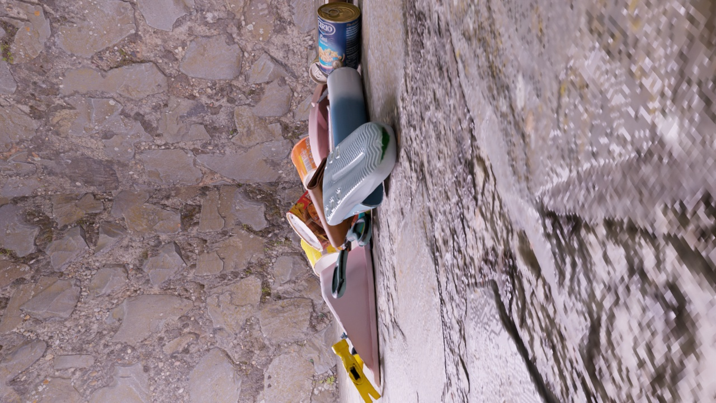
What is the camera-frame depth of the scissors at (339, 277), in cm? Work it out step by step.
Opposite edges: (370, 213), (331, 291)
Physical size parallel to the image plane ≈ 15.6 cm
Apparent size = √((370 − 331)² + (291 − 213)²) = 87 px
Focal length ≈ 510 px
Depth = focal length × physical size / apparent size = 510 × 15.6 / 87 = 91.4 cm
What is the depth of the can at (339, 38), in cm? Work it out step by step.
Opposite edges: (328, 3), (328, 74)
Physical size parallel to the image plane ≈ 13.0 cm
Apparent size = 74 − 3 = 71 px
Depth = focal length × physical size / apparent size = 510 × 13.0 / 71 = 93.4 cm
